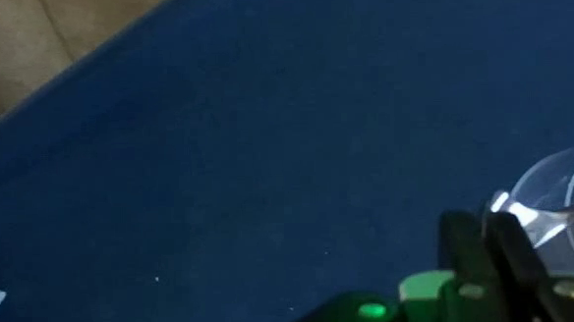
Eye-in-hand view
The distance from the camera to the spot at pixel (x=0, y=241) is 41.4cm.
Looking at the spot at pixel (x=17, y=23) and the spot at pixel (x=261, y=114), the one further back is the spot at pixel (x=17, y=23).
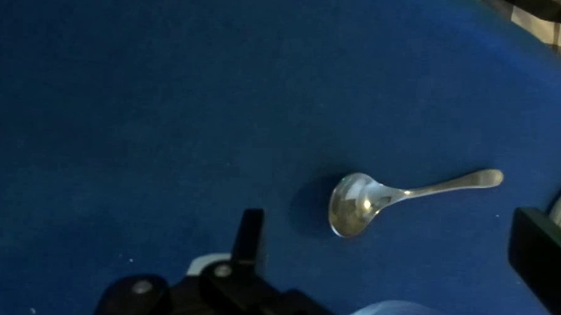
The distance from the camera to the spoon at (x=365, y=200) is 24.3cm.
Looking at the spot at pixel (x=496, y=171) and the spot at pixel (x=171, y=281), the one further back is the spot at pixel (x=496, y=171).
